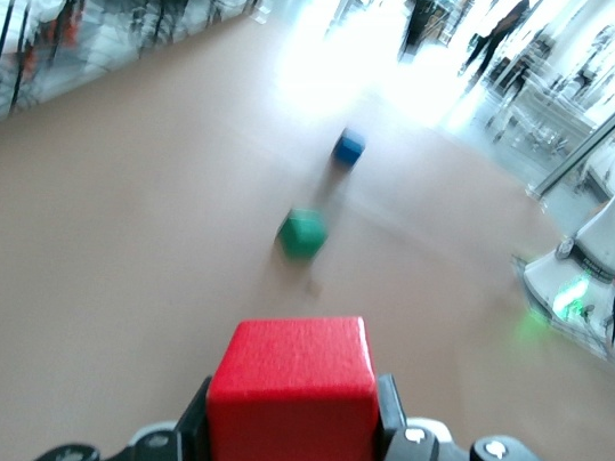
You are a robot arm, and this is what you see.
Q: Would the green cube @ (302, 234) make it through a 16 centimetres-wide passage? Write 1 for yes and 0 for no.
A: 1
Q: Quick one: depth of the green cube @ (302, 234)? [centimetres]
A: about 63.2 centimetres
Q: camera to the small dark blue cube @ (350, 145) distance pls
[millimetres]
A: about 943 millimetres
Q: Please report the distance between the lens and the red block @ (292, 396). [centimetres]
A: about 12.3 centimetres
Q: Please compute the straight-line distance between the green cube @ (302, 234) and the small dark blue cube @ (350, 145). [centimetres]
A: about 37.2 centimetres
